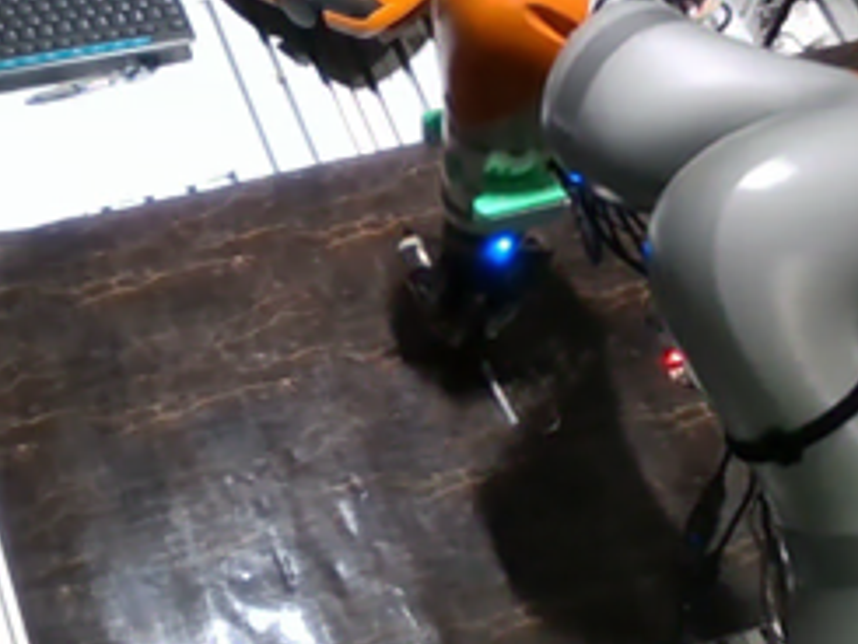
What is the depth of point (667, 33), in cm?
106.8
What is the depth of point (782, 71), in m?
1.024
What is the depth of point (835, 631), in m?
0.971
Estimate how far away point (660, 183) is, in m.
1.068
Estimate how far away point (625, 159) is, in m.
1.065
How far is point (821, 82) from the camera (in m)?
1.005
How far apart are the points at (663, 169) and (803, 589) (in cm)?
29.2
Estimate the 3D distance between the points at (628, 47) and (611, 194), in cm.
9.9
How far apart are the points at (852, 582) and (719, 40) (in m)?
0.372
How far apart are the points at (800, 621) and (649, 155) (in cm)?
32.0
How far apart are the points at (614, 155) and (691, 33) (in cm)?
9.6
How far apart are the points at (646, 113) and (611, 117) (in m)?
0.025
